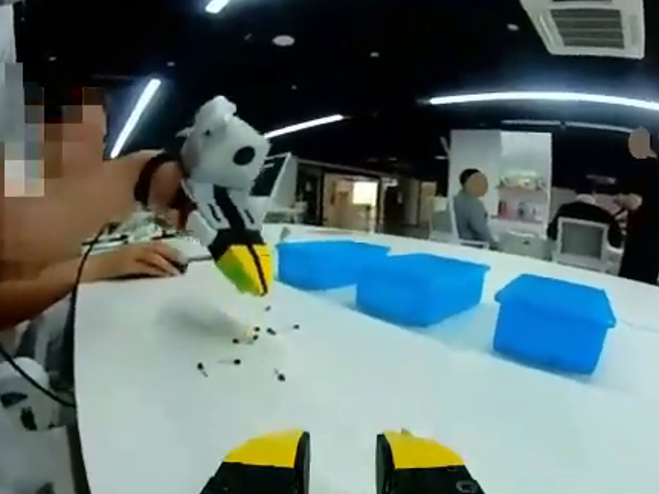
[request] In terms of distance from the camera, does the point at [154, 356] exceed the point at [466, 212]? Return a boolean.
[reply] False
[request] distance camera the point at [458, 142]
[reply] 449 cm
[request] depth from camera for the point at [577, 186]
[reply] 365 cm
[request] Work out whether the point at [447, 473] or the point at [581, 235] is the more distant one.
[reply] The point at [581, 235]
[request] Estimate the camera's range to the point at [522, 218].
[reply] 338 cm
[request] What's the 3D distance the point at [466, 212] to the point at [577, 186]?
[reply] 286 cm
[request] How much is the distance from the point at [522, 218] to the point at [458, 142]?
[reply] 171 cm
